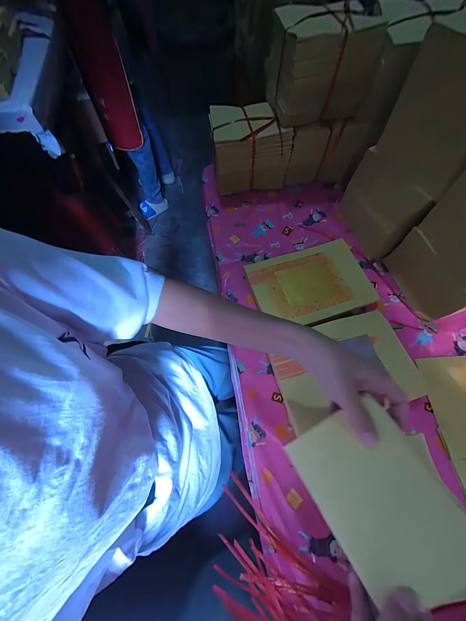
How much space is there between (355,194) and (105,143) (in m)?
1.211

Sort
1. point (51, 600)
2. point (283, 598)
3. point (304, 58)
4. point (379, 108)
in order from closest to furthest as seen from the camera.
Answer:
point (51, 600)
point (283, 598)
point (304, 58)
point (379, 108)

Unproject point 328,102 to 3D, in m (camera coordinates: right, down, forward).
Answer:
(0.184, -0.394, 0.481)

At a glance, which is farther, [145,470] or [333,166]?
[333,166]

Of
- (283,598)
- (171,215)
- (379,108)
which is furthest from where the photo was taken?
(171,215)

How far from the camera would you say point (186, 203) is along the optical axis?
5.588 ft

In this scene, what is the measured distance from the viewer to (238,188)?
60.3 cm

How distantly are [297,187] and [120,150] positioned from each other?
3.770 ft

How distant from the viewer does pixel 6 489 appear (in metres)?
0.161

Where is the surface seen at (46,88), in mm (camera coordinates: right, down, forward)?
(-744, -889, 1033)

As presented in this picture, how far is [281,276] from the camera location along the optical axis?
0.496 meters

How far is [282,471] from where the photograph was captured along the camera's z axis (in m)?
0.371

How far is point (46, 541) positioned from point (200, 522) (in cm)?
55.8

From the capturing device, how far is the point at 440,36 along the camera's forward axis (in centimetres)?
31.3

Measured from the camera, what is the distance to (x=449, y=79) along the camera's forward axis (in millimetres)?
338

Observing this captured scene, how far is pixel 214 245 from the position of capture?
1.863 feet

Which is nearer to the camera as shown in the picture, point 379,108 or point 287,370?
point 287,370

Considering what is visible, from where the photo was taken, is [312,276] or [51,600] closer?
[51,600]

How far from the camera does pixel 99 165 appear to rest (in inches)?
49.10

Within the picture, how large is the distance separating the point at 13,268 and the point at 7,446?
0.138 meters

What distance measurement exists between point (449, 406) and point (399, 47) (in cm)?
59.6

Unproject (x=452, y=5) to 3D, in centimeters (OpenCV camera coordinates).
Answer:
(36.1, -49.8, 41.5)

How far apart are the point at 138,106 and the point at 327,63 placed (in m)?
1.480
